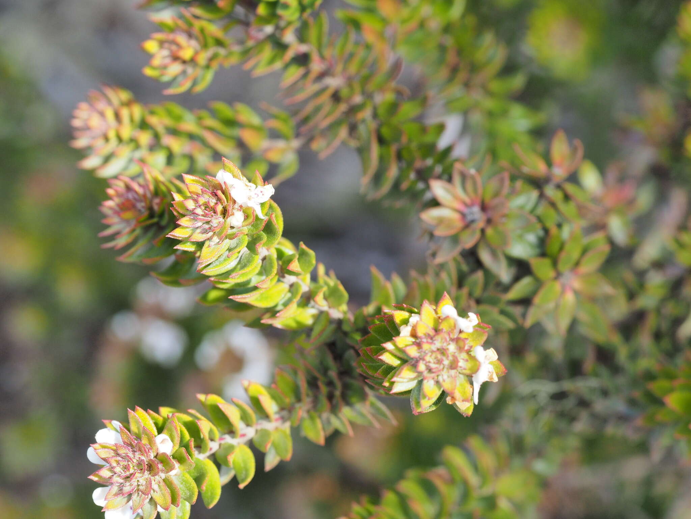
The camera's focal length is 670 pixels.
I'm curious how long the white flower located at (483, 369) is. A rough figure will do. Answer: around 11 millimeters
Let me know the depth of the white flower located at (483, 369). A rough figure will do. Answer: around 128 millimeters
